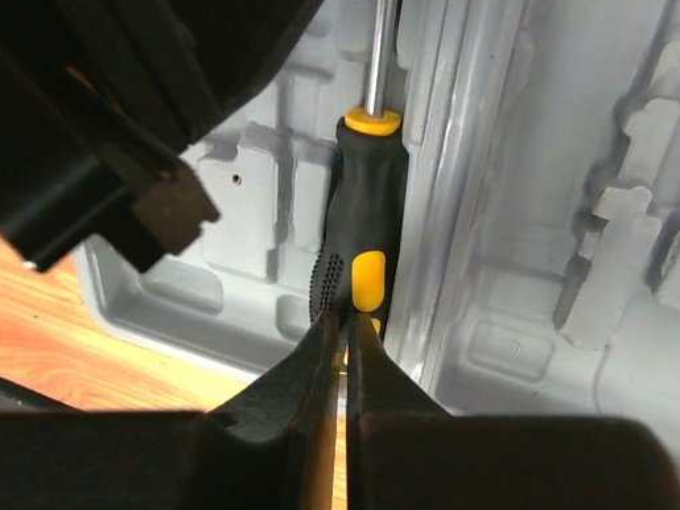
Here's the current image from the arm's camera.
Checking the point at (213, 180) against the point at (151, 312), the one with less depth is the point at (213, 180).
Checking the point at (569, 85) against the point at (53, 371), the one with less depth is the point at (569, 85).
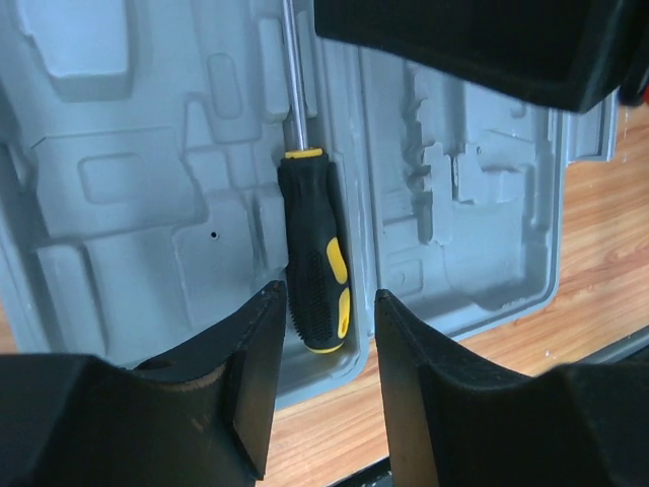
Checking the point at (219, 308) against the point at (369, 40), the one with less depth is the point at (369, 40).
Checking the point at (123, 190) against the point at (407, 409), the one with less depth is the point at (407, 409).
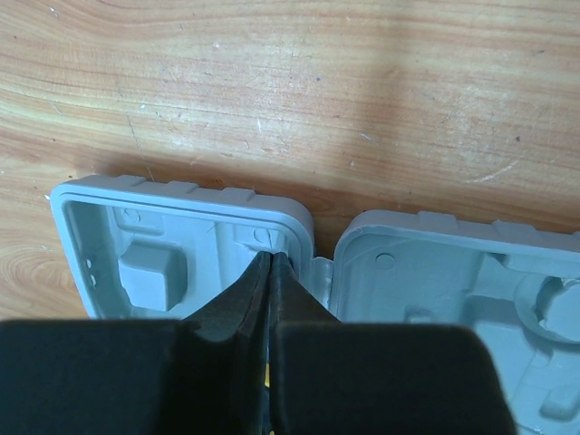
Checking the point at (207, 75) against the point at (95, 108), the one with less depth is the point at (207, 75).
